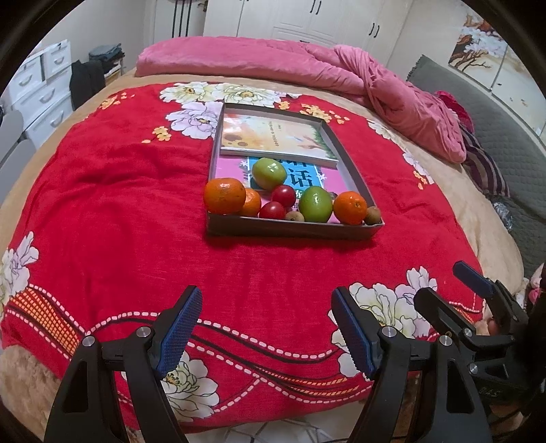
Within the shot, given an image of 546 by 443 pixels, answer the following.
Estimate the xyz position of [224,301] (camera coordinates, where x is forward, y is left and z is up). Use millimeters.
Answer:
(188, 42, -64)

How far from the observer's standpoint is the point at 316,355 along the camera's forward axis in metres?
0.179

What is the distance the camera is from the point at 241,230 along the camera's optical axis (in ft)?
0.740

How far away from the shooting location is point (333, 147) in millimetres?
378

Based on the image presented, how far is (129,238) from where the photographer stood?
0.194 m

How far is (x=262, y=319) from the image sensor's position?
0.188 m

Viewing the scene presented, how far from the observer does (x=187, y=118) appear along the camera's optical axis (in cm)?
34.1

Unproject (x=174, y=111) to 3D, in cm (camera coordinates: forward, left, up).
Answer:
(34.8, 19.4, 25.0)

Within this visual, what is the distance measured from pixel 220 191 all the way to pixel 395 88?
74.9cm

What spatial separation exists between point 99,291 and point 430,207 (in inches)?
22.41

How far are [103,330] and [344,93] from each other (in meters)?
1.005

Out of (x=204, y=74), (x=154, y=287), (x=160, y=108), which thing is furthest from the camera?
(x=204, y=74)

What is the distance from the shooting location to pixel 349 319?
0.088 m

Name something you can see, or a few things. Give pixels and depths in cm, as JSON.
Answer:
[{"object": "shallow box", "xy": [293, 230], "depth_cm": 23.4}]

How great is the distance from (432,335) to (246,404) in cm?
26.4

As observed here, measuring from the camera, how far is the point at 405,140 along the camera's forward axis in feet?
1.963

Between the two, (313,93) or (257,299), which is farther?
(313,93)
